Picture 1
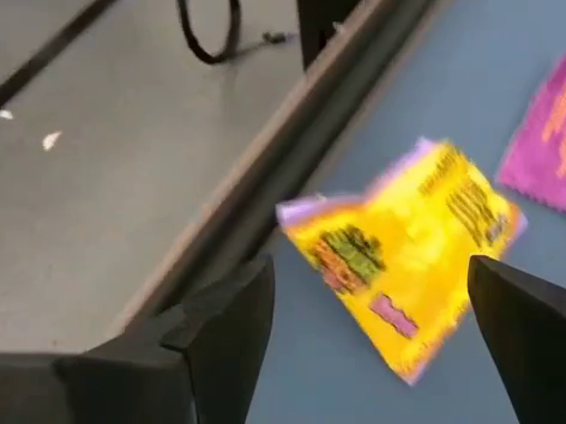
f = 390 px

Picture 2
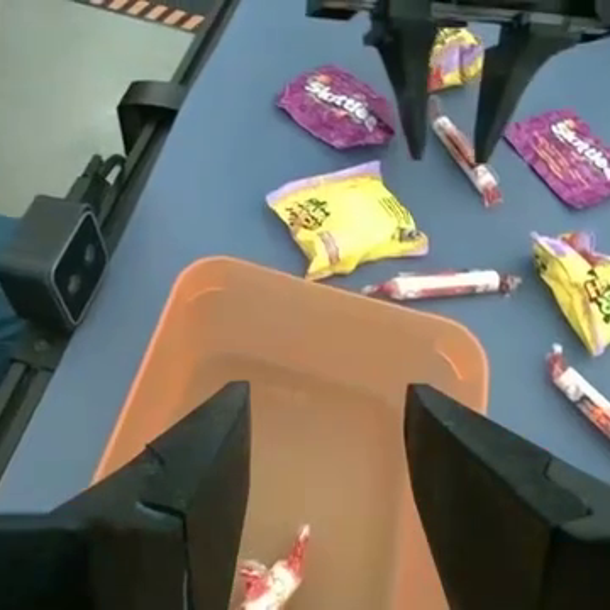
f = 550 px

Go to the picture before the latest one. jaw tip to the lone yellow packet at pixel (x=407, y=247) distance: 2.9 cm
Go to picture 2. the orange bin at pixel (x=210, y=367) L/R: left
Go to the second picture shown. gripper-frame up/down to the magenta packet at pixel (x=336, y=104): up: 5.4 cm
